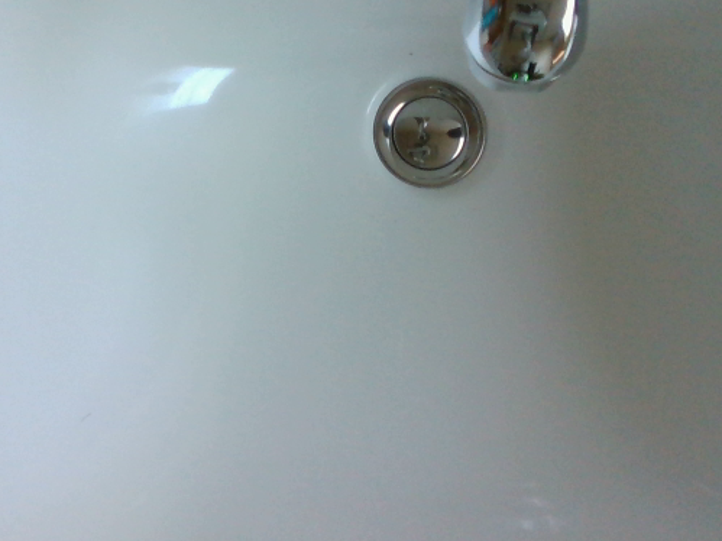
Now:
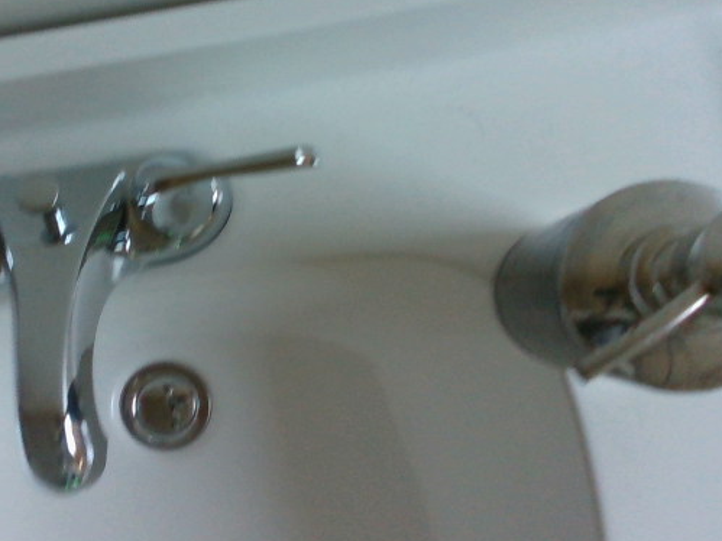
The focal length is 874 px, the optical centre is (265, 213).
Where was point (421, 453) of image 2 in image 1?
out of view
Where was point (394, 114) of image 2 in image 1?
out of view
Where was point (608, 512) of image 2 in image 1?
out of view
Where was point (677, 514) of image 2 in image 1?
out of view
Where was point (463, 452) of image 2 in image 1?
out of view
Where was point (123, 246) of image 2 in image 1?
out of view
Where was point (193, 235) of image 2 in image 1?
out of view
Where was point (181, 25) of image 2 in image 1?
out of view
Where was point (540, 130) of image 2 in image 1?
out of view
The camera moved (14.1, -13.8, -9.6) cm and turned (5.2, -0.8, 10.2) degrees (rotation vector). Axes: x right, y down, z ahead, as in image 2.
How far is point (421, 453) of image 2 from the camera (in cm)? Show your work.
Match in image 1: out of view, so can't triangulate
Estimated depth ≈ 36.8 cm
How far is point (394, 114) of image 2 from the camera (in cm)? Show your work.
Match in image 1: out of view, so can't triangulate
Estimated depth ≈ 38.6 cm
